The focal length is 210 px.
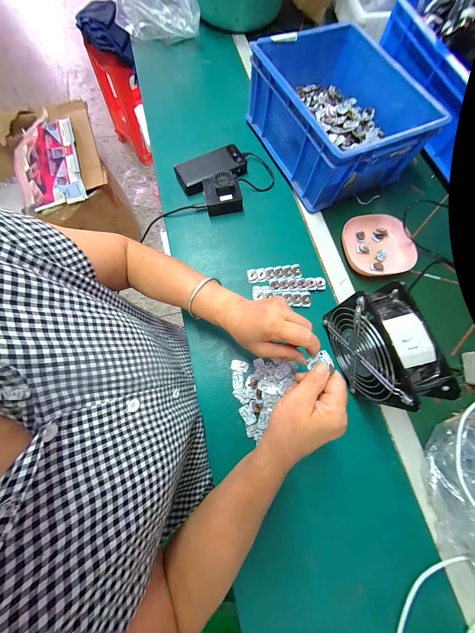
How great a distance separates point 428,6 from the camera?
0.50m

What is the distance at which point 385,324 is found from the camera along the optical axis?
246mm

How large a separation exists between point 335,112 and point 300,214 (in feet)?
0.79

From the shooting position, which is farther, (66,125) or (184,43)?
(66,125)

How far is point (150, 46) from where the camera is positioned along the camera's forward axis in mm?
640

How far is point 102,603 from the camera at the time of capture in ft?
0.48

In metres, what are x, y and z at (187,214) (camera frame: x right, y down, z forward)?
(-0.110, -0.224, 0.455)

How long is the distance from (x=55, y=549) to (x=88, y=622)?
0.180 feet

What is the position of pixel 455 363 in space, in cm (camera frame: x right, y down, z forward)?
(40.7, 8.7, 38.6)

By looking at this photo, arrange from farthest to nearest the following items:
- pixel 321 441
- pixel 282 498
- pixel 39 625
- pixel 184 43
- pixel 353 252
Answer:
pixel 184 43
pixel 353 252
pixel 282 498
pixel 321 441
pixel 39 625

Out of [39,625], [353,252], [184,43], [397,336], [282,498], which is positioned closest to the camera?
[39,625]

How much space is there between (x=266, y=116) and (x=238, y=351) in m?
0.54

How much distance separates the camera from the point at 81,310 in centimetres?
20.8

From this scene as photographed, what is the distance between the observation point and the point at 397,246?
436 mm

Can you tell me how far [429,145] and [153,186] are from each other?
1315mm

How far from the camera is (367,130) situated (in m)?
0.47

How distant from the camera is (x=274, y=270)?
42.0cm

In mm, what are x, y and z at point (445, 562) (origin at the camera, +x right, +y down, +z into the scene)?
(295, 350, 293)

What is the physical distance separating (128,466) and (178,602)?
140 millimetres

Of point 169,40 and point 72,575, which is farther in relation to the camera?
point 169,40

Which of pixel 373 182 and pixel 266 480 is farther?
pixel 373 182

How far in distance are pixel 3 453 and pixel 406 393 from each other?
36.3 centimetres

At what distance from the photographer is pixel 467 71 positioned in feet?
1.49
